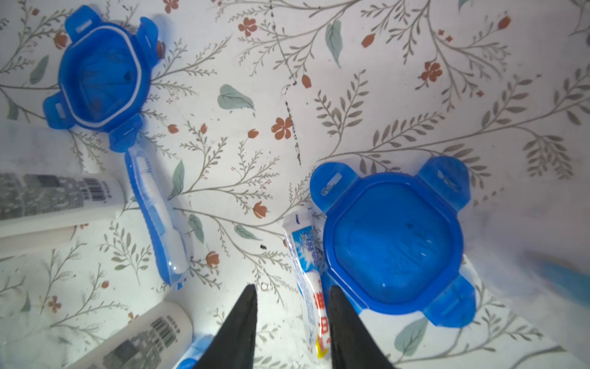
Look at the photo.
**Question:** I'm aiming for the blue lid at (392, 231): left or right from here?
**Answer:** right

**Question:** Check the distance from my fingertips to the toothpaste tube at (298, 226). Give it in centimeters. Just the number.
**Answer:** 4.9

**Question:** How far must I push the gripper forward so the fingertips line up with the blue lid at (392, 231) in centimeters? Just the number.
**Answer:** 4.9

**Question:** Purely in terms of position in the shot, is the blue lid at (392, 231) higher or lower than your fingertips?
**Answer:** higher

